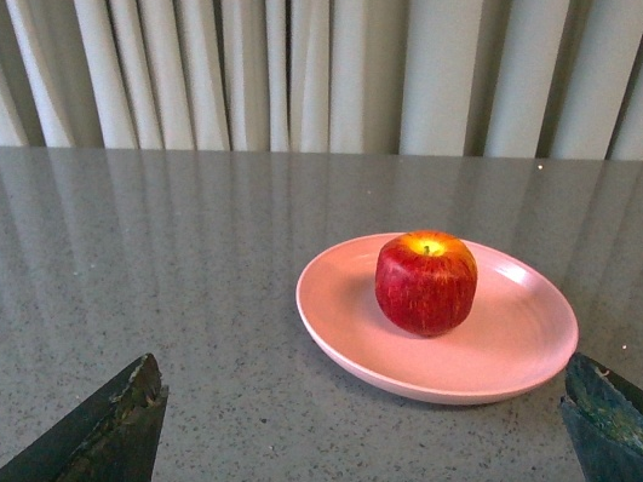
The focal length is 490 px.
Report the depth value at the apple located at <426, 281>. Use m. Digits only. 0.304
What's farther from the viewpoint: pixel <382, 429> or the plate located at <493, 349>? plate located at <493, 349>
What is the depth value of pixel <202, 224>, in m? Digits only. 0.506
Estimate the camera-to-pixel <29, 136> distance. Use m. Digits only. 0.744
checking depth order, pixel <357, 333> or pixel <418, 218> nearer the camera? pixel <357, 333>
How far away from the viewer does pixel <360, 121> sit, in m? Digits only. 0.712
